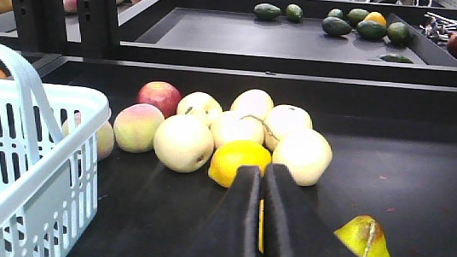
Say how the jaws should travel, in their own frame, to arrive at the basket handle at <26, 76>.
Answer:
left 18.0 centimeters, down 3.8 centimeters and forward 21.5 centimeters
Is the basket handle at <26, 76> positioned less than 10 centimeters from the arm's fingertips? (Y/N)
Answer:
N
